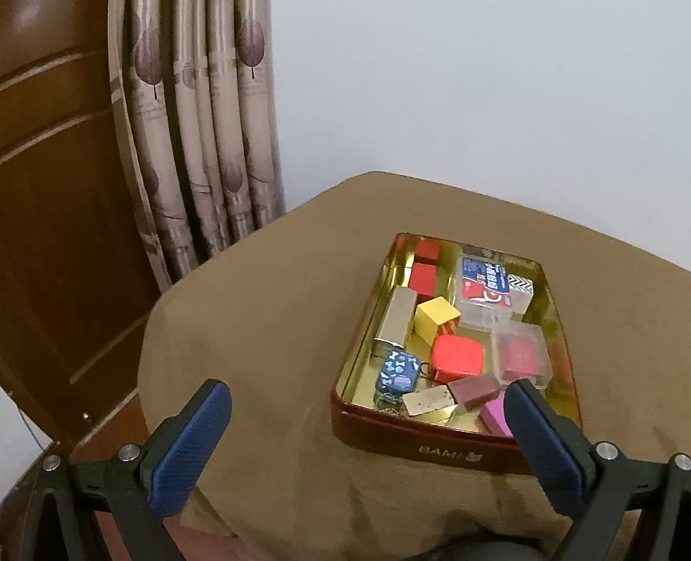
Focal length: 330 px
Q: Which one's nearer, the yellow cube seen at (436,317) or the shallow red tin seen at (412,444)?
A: the shallow red tin
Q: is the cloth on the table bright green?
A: no, it's brown
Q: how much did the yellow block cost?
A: can't tell from a photo
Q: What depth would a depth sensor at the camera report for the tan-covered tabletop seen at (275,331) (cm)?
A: 28.7 centimetres
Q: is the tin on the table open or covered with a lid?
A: it's open, with the things inside showing.
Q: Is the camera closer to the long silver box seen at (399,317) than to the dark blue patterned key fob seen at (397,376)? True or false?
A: false
